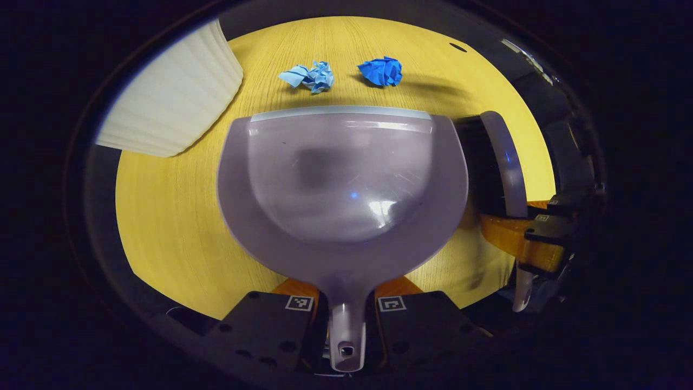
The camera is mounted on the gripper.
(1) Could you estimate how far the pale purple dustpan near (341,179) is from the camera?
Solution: Approximately 14.5 centimeters
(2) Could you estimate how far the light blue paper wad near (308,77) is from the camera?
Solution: Approximately 13.2 centimeters
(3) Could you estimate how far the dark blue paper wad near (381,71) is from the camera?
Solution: Approximately 13.2 centimeters
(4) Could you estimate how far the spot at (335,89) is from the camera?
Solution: Approximately 15.6 centimeters
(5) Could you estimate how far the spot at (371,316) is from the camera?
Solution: Approximately 7.2 centimeters
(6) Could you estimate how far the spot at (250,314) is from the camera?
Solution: Approximately 5.6 centimeters
